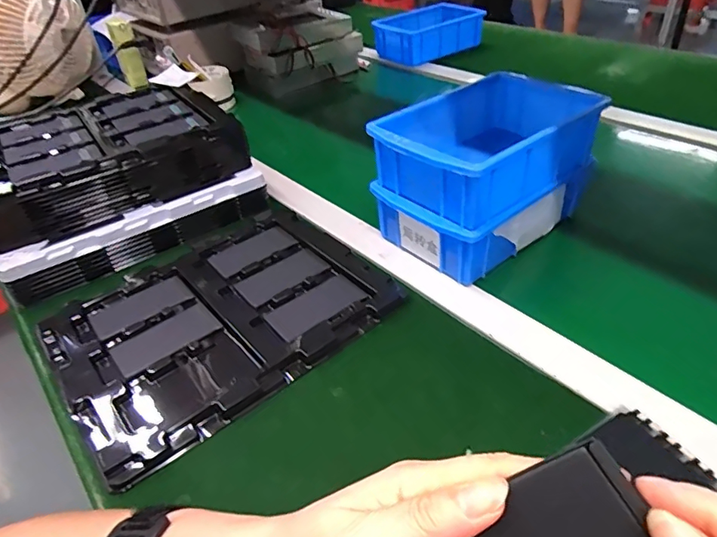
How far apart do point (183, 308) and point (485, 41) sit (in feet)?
2.933

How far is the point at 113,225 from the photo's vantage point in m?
0.525

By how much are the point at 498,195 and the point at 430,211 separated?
61 millimetres

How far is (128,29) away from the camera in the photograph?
926 mm

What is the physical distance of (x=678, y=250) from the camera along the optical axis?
52.6cm

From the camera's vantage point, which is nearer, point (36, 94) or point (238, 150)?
point (238, 150)

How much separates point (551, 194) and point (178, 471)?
40.3 centimetres

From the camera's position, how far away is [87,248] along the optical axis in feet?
1.659

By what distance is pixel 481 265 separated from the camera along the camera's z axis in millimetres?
458

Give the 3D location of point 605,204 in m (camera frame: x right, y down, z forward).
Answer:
(0.276, -0.072, 0.558)

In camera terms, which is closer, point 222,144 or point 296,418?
point 296,418

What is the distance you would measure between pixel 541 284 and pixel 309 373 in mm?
322

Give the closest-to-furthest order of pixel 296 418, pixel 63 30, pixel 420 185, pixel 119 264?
pixel 296 418
pixel 420 185
pixel 119 264
pixel 63 30

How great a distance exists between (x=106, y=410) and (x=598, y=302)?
50.1cm

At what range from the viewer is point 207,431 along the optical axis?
372 millimetres

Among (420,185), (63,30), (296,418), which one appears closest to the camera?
(296,418)

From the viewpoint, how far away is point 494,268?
490 mm

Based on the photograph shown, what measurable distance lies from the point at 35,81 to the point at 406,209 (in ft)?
2.529

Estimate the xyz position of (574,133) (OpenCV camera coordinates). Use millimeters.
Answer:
(202, -127, 468)

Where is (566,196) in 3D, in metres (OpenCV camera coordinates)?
(0.213, -0.074, 0.512)

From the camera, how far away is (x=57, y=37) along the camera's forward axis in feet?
2.818

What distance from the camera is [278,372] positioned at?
40.0cm
